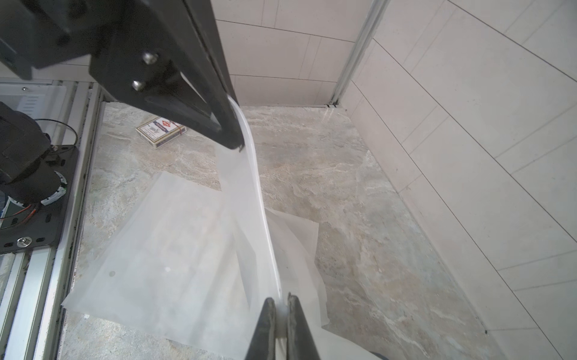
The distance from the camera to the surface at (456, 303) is 0.434 metres.
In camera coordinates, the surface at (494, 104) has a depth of 0.380 metres.
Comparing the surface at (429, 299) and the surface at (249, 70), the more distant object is the surface at (249, 70).
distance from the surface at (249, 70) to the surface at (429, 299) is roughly 0.724 metres
